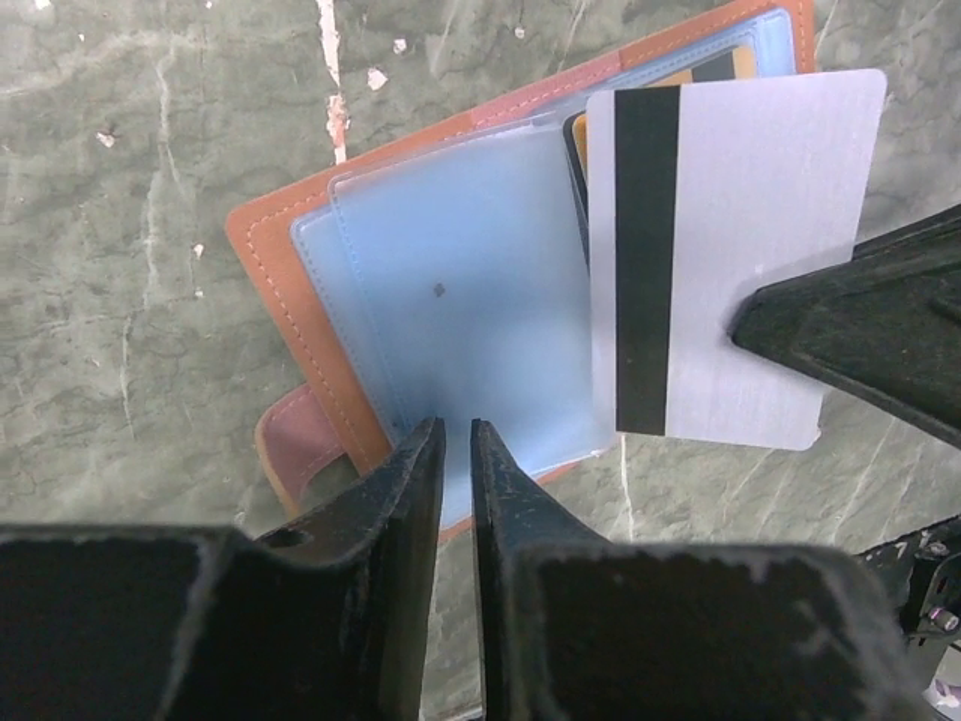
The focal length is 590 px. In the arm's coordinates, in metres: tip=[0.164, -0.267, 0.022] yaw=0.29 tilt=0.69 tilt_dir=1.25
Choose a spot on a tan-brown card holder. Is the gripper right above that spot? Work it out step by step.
Tan-brown card holder: pixel (286, 256)
Going straight down, the gripper lands at: (468, 424)
Gap right in the image ≈ -0.041 m
Gap up in the image ≈ 0.047 m
Image right, in the arm's axes = (cos(yaw), sin(yaw)) = (cos(0.29), sin(0.29)) = (0.958, 0.286)
Image up, in the arm's axes = (-sin(yaw), cos(yaw)) = (-0.286, 0.958)
Move = gap right × image right + gap up × image up = -0.041 × (0.958, 0.286) + 0.047 × (-0.286, 0.958) = (-0.053, 0.033) m
Goal = tip + move = (0.164, -0.267) + (-0.053, 0.033) = (0.111, -0.234) m
Distance to move = √((-0.053)² + 0.033²) = 0.062 m
Lined up (within 0.02 m)? 0.062 ≥ 0.02, so no
